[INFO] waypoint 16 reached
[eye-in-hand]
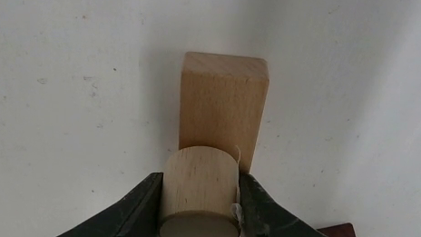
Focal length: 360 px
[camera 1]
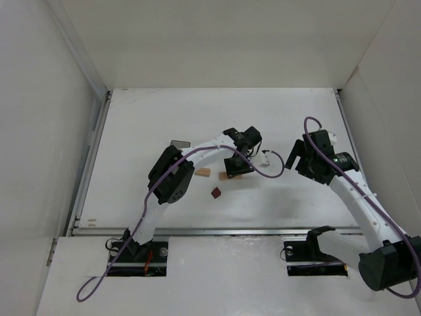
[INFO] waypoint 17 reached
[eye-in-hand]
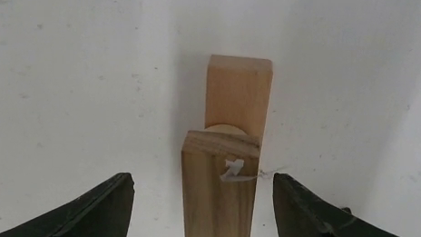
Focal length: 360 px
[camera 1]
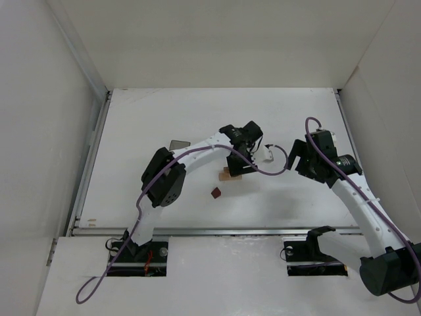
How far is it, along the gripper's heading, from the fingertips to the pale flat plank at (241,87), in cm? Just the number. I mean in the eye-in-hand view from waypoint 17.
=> 4.1
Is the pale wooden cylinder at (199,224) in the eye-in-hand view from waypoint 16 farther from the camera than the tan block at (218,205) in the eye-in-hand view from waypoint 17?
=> No.
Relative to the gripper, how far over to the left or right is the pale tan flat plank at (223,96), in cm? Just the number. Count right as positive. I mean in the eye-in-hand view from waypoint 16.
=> +0.9
